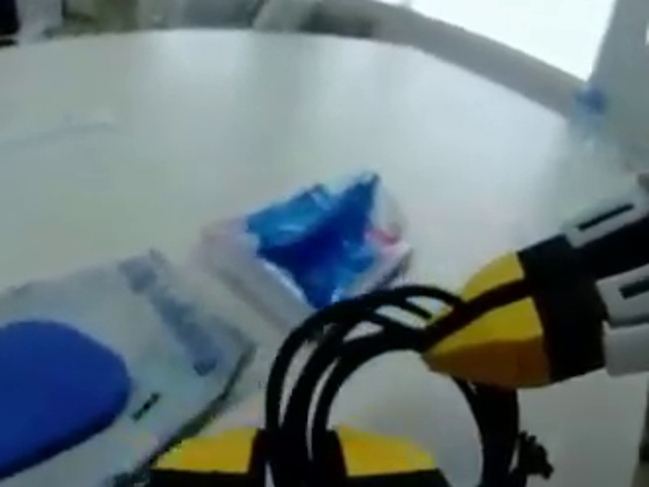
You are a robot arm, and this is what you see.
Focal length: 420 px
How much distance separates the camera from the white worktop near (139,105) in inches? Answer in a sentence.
The estimated depth of the white worktop near (139,105) from the camera is 18in.
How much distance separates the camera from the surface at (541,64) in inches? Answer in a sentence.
The estimated depth of the surface at (541,64) from the camera is 71in.
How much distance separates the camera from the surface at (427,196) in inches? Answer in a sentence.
The estimated depth of the surface at (427,196) from the camera is 17in.
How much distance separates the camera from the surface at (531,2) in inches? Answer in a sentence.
The estimated depth of the surface at (531,2) from the camera is 68in.
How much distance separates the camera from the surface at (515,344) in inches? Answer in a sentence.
The estimated depth of the surface at (515,344) from the camera is 5in.
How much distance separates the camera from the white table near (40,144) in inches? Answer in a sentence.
The estimated depth of the white table near (40,144) from the camera is 13in.
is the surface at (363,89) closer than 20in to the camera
No
